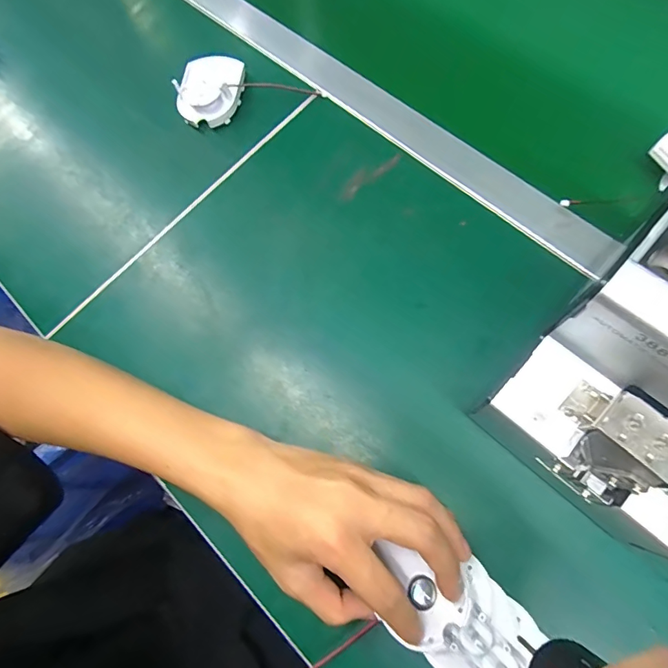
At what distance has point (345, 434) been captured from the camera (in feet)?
1.095

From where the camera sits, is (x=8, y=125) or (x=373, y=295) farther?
(x=8, y=125)

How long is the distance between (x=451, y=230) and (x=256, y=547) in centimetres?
28.6

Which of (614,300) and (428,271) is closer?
(614,300)

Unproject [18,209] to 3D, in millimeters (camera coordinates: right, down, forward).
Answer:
(-325, -128, 448)

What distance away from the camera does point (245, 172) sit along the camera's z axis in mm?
412

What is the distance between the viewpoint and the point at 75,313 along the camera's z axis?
39.0 cm

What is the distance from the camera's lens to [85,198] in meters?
0.427

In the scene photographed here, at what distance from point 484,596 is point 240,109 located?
468 millimetres

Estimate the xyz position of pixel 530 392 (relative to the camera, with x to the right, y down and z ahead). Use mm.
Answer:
(113, 34, 250)

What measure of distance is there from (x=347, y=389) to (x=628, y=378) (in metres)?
0.186

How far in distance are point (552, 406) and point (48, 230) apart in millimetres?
468

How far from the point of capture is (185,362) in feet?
1.213

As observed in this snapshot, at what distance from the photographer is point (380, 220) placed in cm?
38.4

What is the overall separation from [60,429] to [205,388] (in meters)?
0.107

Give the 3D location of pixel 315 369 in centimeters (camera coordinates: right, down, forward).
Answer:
(-1.5, 2.9, 35.2)

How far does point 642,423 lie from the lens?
21.5 cm

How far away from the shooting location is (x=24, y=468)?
287 mm

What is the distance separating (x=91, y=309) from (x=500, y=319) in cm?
35.4

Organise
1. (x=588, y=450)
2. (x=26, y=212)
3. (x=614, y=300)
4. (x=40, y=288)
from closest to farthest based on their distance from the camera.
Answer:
1. (x=614, y=300)
2. (x=588, y=450)
3. (x=40, y=288)
4. (x=26, y=212)

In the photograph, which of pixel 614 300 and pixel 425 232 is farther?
pixel 425 232

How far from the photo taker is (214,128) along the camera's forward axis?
43.4cm

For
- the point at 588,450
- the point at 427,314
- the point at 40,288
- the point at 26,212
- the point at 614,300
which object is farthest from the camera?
the point at 26,212
